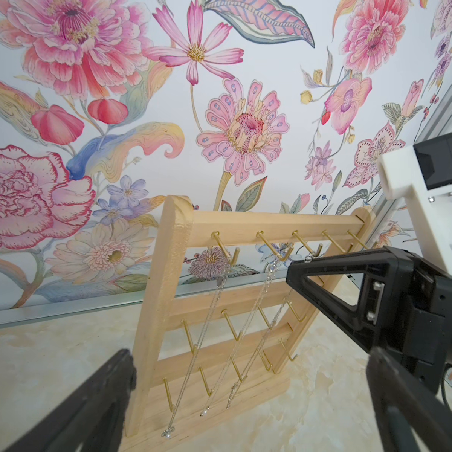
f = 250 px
| shift to point the fingers at the pale wooden jewelry display stand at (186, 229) (inches; use signs: + is right and up) | -1.6, 0.4 |
| TCP to the pale wooden jewelry display stand along tool axis (inches) | 3.1 |
